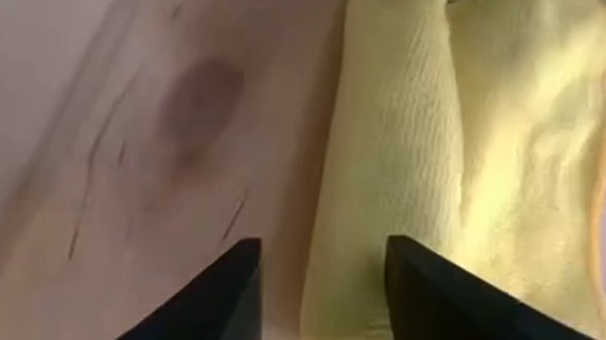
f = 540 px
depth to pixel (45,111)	11.6 cm
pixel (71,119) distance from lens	11.8 cm
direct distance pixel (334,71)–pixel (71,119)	7.4 cm
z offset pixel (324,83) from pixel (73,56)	3.3 cm
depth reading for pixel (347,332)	12.0 cm
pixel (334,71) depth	15.5 cm
